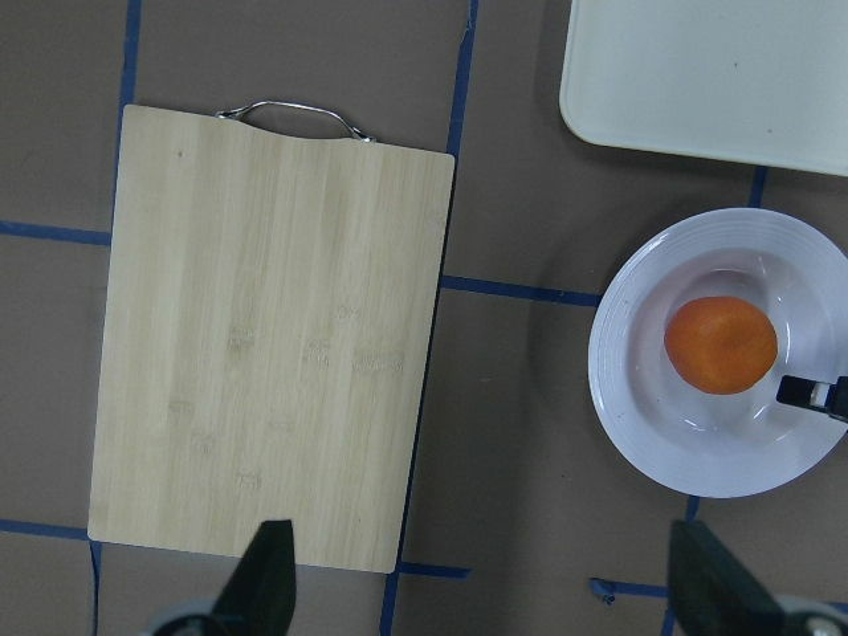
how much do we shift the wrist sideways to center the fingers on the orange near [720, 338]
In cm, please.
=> Right by 19.2 cm.
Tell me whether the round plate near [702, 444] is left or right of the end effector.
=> Right.
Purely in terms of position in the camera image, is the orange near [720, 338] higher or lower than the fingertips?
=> Higher.
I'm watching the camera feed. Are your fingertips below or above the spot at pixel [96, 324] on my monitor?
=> Below.
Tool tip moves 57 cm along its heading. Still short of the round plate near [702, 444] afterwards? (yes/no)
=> No.
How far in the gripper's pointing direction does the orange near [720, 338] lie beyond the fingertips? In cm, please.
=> 27.1 cm.
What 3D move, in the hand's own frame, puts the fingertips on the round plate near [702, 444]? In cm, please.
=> Right by 20.9 cm, then down by 7.8 cm, then forward by 32.6 cm.
